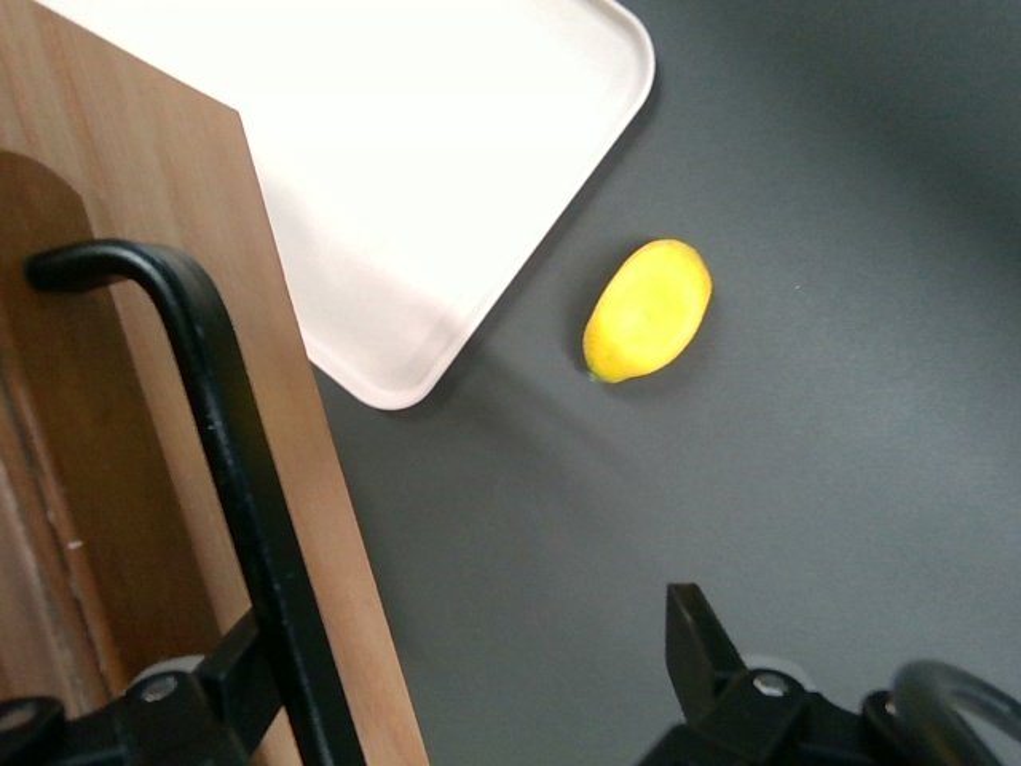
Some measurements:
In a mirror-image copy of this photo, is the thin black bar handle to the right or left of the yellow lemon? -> Right
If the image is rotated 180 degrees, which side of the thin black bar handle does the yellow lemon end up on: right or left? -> Left
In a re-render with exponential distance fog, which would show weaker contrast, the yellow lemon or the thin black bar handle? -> The yellow lemon
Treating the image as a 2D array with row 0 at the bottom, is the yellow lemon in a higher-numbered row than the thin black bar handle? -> Yes
